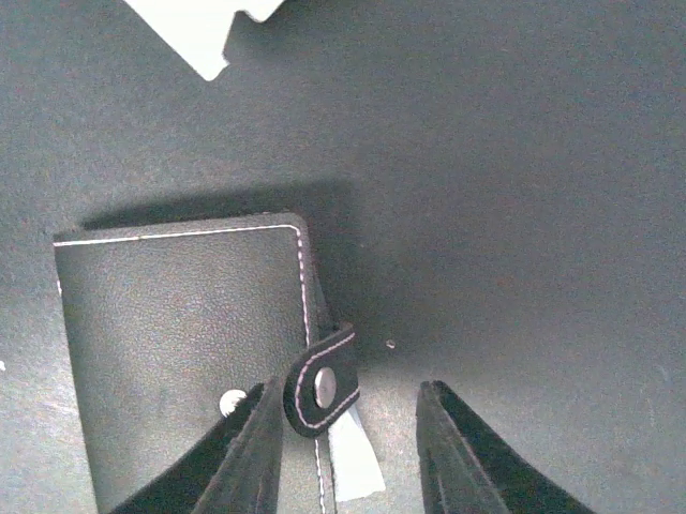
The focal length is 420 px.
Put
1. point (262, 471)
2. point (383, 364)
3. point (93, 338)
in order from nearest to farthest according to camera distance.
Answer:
point (262, 471) → point (93, 338) → point (383, 364)

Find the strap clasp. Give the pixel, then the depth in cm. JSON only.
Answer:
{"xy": [322, 386], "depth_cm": 10.2}

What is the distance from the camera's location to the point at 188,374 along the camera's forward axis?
0.396 ft

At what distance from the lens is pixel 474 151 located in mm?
137

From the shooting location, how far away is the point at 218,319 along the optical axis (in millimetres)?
119

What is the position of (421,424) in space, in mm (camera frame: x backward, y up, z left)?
(-97, -38, -19)

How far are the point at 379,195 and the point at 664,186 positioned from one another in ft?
0.311

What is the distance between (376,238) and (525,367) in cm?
6.8

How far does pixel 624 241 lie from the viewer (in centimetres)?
13.9

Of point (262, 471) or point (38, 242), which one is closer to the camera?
point (262, 471)

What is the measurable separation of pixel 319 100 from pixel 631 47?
4.04 inches

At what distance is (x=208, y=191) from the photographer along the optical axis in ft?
0.452

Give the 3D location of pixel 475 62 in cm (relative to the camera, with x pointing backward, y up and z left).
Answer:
(-13.5, 6.3, -4.4)

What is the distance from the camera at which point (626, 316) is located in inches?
5.57

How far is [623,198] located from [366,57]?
9.7 cm

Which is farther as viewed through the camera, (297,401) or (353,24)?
(353,24)

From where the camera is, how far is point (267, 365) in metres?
0.119

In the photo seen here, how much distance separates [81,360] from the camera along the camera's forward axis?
12.4 centimetres
